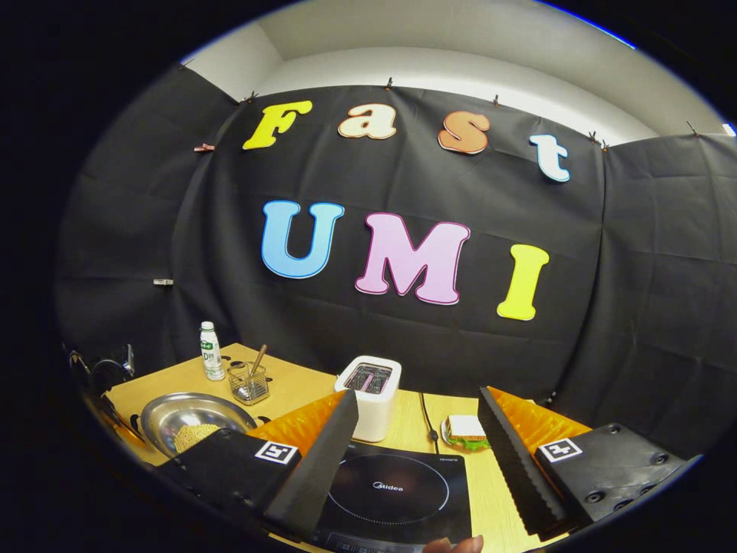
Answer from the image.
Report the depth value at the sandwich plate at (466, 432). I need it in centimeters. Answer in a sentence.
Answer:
It's roughly 41.8 centimetres from the lens.
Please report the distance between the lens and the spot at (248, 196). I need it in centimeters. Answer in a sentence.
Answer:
It's 93.2 centimetres away.
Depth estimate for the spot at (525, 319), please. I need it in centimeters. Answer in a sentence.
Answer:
The depth is 79.1 centimetres.
